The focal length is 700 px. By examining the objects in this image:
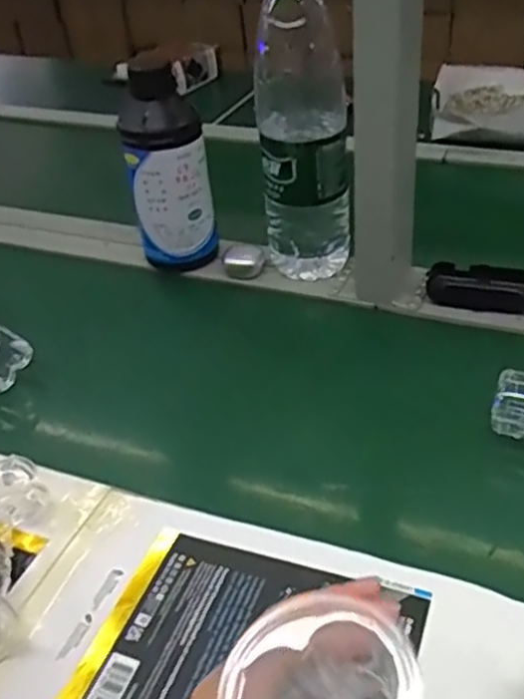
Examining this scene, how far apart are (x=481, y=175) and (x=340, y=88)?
1.386ft

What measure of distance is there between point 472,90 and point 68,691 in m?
1.023

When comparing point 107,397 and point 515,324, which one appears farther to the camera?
point 107,397

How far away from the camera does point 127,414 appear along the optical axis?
0.811 meters

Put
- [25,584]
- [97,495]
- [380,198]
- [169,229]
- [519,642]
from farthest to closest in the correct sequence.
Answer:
[169,229] → [380,198] → [97,495] → [25,584] → [519,642]

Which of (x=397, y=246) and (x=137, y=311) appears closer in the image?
(x=397, y=246)

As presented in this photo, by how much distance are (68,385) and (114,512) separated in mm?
283

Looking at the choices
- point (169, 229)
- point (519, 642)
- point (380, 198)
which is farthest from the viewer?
point (169, 229)

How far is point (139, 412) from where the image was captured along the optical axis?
0.813m

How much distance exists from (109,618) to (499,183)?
83.2 centimetres

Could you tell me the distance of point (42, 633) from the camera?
45.8 cm

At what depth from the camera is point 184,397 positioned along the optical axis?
820 mm

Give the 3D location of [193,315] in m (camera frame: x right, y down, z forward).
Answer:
(-0.078, -0.039, 0.814)

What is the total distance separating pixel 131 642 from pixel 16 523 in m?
0.135

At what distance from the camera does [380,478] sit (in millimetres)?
827

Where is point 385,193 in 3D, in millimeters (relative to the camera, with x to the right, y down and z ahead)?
(115, -145, 645)

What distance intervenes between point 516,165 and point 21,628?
88.7 cm

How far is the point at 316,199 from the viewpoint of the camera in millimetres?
698

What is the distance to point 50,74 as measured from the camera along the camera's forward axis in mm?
2651

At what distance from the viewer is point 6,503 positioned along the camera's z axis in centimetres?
52.6

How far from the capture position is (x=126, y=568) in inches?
19.45

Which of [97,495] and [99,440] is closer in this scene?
[97,495]

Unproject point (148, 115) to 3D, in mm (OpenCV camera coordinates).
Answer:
(-112, -233, 700)
